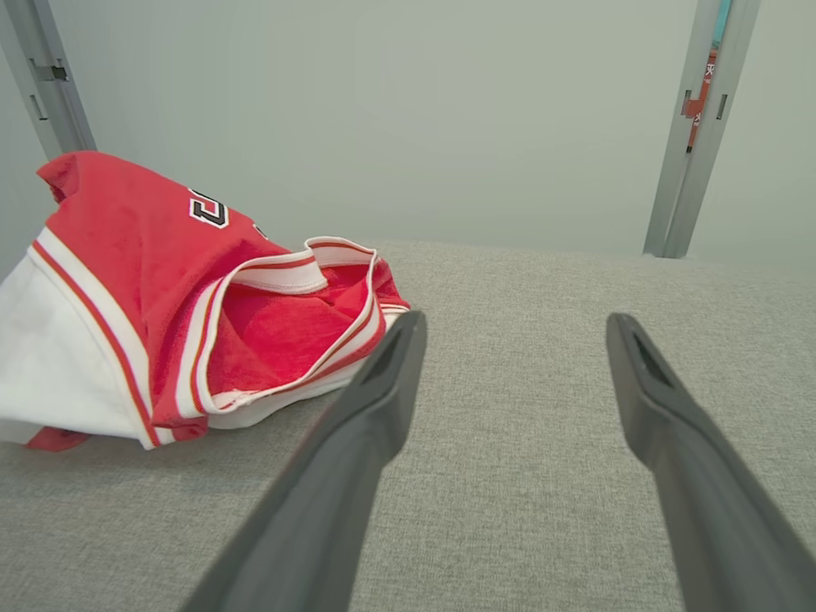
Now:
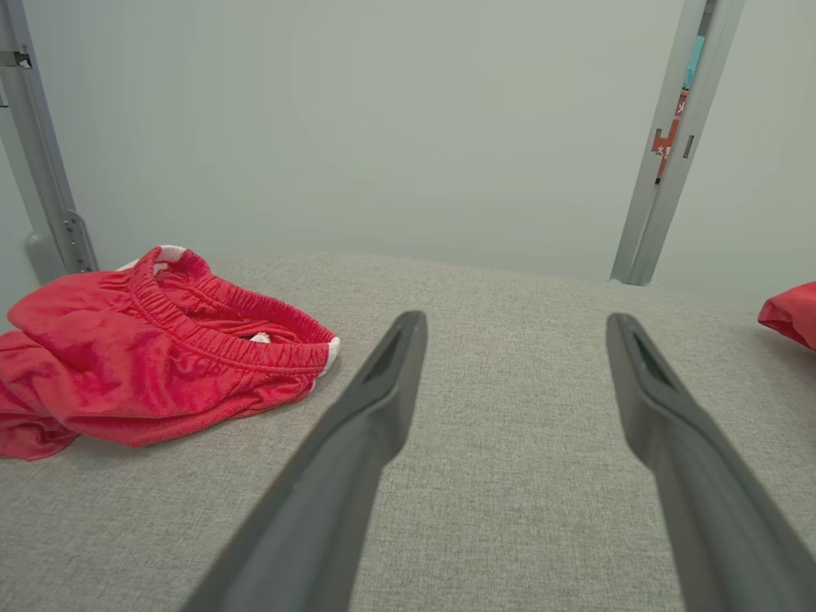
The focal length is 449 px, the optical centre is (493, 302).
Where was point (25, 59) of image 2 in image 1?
[61, 72]
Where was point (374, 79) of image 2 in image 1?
[388, 63]
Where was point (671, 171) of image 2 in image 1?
[703, 136]
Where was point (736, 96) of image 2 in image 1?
[773, 48]
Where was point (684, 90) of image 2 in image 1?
[713, 49]
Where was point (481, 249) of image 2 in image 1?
[507, 230]
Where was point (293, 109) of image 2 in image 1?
[312, 100]
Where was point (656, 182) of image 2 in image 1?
[688, 150]
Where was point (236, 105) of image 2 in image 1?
[257, 100]
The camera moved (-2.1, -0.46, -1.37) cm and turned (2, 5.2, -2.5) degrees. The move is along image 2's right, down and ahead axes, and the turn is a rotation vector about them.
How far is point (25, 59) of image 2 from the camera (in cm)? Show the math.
In image 1: (61, 72)
Lens distortion: too large to triangulate
Estimated depth ≈ 63.7 cm
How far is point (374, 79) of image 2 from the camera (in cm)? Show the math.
In image 1: (388, 63)
Lens distortion: small
With the camera's turn undone = (388, 63) rotated by (-2, -5.2, 2.5) degrees = (357, 72)
Disparity in x = 357 - 374 = -17 px
Pixels from centre = 357 - 493 = -136 px
Depth = (focal length × move right - pixels from centre × move ahead) / disparity = (449 × (-2.1) - (-136) × (-1.37)) / (-17) = (-942.9 - 186.32) / (-17) = -1129.22 / (-17) = 66.4 cm
